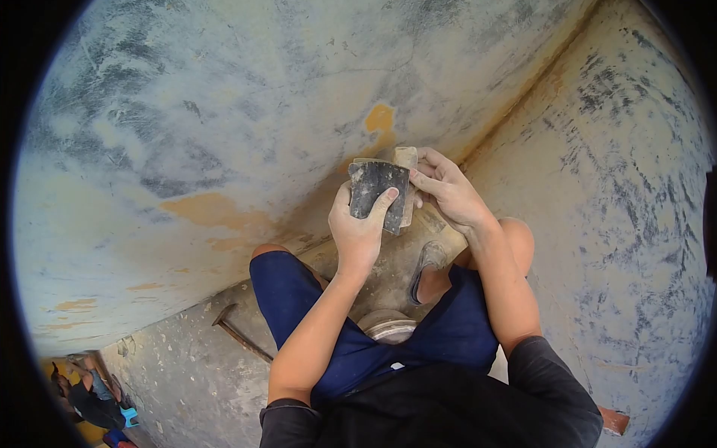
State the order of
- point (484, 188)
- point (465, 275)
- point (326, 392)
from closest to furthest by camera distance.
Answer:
point (326, 392), point (465, 275), point (484, 188)

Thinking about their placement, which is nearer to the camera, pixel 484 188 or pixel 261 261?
pixel 261 261

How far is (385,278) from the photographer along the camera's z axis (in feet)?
2.98

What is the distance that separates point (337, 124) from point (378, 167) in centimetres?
10.0

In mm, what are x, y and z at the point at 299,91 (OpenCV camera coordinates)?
(-51, -113, 172)

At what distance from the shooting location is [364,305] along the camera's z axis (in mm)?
893

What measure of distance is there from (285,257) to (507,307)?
1.292ft

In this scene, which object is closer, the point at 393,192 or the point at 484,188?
the point at 393,192

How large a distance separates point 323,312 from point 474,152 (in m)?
0.59

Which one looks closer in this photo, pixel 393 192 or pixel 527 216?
pixel 393 192

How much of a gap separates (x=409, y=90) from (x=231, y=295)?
40.46 inches

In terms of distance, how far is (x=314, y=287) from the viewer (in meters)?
0.43

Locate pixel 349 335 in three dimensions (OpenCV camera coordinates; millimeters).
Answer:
(-20, 229, 439)

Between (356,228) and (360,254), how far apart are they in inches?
1.37

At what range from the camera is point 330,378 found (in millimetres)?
369

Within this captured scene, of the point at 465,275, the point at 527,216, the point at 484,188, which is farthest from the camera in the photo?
the point at 484,188

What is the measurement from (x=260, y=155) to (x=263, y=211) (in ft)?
0.53

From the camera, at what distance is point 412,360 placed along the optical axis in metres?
0.40

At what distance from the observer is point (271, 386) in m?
0.30

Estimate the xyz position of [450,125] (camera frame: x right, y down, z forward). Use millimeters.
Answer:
(164, -178, 368)

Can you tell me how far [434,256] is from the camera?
0.85 m

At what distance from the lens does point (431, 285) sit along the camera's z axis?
0.71m

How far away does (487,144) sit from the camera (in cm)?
52.6
